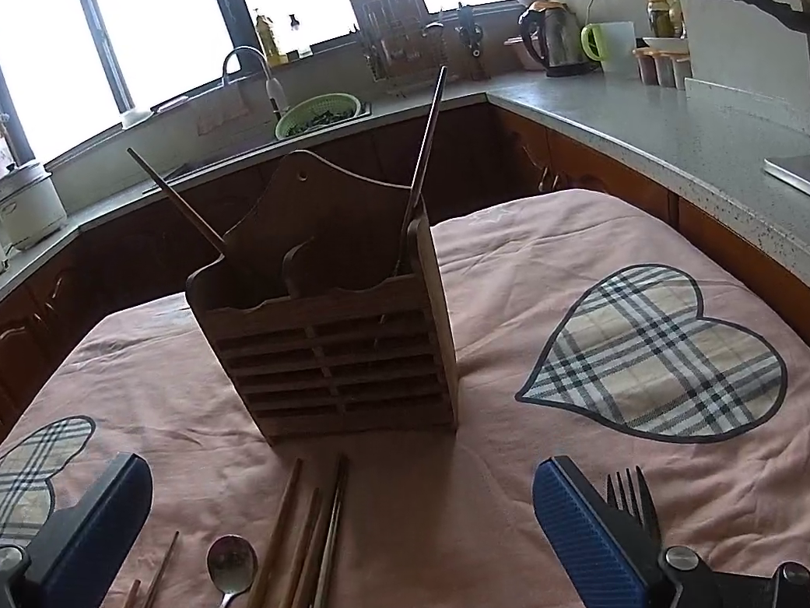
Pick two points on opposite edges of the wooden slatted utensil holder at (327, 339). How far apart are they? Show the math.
Real span: about 17.9 cm
Edges: (309, 152), (328, 434)
Span in the image = sqrt((328 - 309)^2 + (434 - 152)^2) = 283 px
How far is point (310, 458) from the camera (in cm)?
30.4
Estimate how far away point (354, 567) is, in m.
0.224
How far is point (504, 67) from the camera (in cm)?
146.7
